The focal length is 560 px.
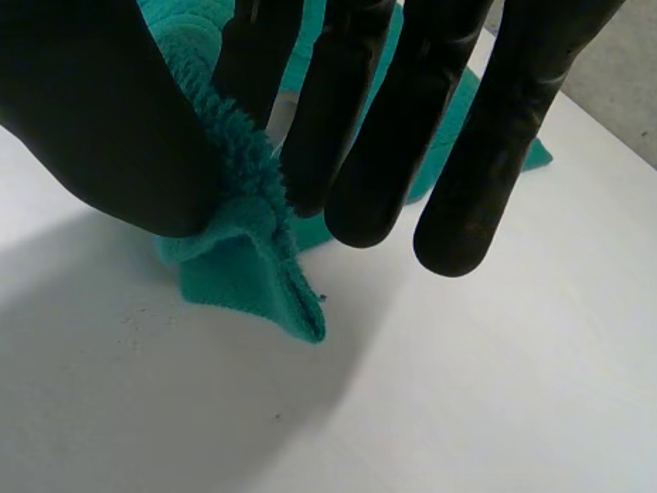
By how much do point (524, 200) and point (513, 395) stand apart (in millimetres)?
173

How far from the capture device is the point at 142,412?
206 mm

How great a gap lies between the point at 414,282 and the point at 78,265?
0.577 feet

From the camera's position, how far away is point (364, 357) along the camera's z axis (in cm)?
26.8

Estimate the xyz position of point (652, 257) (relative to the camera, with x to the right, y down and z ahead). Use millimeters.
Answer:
(253, 9, 459)

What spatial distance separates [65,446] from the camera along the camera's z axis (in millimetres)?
187

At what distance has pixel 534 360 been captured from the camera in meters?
0.320

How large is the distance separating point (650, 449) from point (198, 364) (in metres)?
0.259

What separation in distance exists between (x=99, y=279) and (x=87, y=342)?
2.9 cm

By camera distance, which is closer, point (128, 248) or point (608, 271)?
point (128, 248)

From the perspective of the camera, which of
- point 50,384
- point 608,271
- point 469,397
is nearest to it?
point 50,384

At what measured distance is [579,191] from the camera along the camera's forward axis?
46.9cm

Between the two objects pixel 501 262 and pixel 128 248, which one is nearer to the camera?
pixel 128 248

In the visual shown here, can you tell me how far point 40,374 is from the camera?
197 mm

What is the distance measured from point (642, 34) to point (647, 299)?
28.1 cm

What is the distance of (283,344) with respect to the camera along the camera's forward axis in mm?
251

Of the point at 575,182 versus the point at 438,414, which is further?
the point at 575,182

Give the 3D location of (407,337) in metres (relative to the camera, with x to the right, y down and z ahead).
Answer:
(0.039, 0.047, 0.288)

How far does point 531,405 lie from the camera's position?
298 millimetres

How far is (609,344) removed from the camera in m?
0.360

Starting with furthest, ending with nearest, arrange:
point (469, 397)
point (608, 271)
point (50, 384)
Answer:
point (608, 271) → point (469, 397) → point (50, 384)

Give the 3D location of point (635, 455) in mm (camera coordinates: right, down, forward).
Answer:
(165, 113, 313)

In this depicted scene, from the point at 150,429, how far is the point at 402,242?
18.3cm
